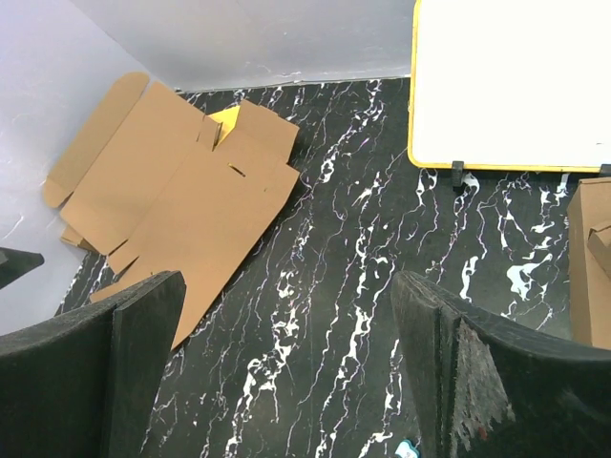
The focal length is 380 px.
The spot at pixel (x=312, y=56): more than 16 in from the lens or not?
yes
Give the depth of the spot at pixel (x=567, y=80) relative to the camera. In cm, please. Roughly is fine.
38 cm
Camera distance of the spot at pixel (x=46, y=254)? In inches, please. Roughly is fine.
33 in
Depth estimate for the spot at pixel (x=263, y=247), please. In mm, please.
607 mm
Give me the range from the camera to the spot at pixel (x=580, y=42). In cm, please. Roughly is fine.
37 cm
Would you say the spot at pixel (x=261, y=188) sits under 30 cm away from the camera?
no
